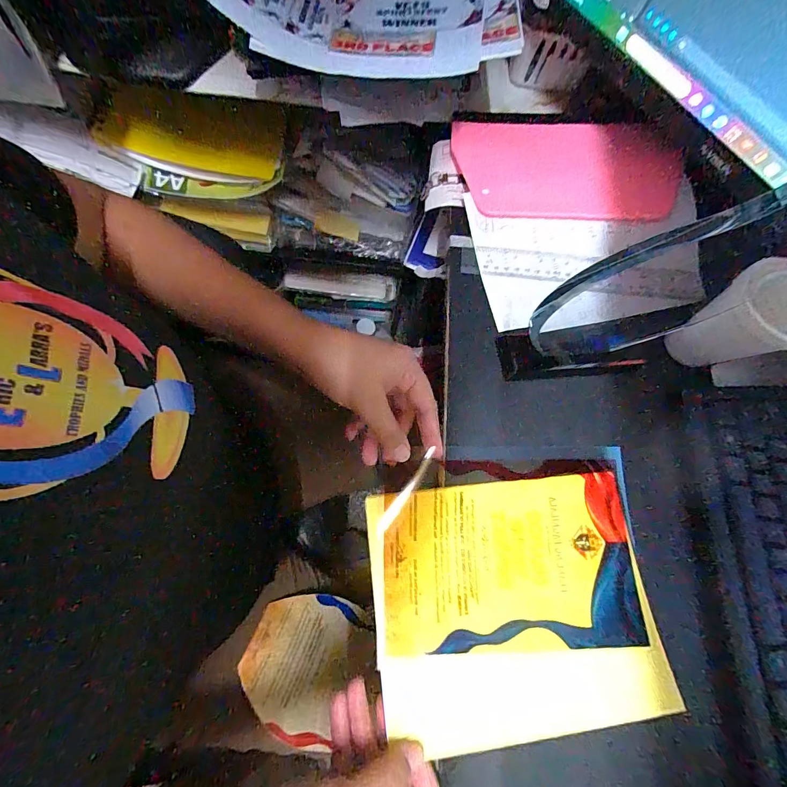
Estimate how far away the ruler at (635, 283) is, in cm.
36.8
